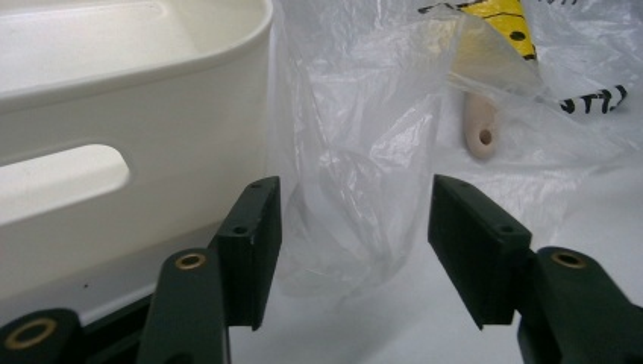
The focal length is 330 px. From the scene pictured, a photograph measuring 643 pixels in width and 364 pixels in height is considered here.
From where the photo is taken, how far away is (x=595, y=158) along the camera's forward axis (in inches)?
8.71

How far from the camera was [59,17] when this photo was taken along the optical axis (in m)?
0.270

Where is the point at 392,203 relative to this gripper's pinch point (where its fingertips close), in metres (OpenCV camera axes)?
(0.029, 0.005, 0.069)

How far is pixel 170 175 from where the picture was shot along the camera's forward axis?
0.121 meters

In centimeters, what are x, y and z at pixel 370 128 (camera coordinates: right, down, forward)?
(3.2, -3.5, 21.6)

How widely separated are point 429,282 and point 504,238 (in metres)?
0.095

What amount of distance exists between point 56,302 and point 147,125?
0.097 metres

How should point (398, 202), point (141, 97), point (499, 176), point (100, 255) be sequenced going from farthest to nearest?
point (499, 176)
point (398, 202)
point (100, 255)
point (141, 97)

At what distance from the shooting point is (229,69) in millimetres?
101

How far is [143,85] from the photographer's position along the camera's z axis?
0.296ft

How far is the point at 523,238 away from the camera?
0.229ft

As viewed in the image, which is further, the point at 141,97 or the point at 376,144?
the point at 376,144

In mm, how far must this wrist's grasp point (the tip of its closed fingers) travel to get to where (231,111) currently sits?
52

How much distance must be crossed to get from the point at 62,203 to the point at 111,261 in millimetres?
49

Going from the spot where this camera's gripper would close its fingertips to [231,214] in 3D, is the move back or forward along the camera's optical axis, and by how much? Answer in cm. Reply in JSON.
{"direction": "back", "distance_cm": 3.3}

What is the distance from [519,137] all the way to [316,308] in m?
0.183

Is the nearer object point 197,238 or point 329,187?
point 197,238

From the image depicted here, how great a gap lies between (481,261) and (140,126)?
10.2cm

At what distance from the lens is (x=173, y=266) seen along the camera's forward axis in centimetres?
6.6

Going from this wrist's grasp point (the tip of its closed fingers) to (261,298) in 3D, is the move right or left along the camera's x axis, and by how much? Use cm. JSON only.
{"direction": "left", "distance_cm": 2.4}

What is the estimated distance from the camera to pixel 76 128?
0.089m

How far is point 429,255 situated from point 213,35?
18.5 centimetres

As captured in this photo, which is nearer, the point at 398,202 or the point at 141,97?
the point at 141,97

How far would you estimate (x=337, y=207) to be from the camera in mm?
177

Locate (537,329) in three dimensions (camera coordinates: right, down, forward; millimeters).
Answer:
(42, 29, 64)

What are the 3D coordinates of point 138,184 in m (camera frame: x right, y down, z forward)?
(-0.065, 0.001, 0.116)

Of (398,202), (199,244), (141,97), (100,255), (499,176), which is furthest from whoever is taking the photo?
(499,176)
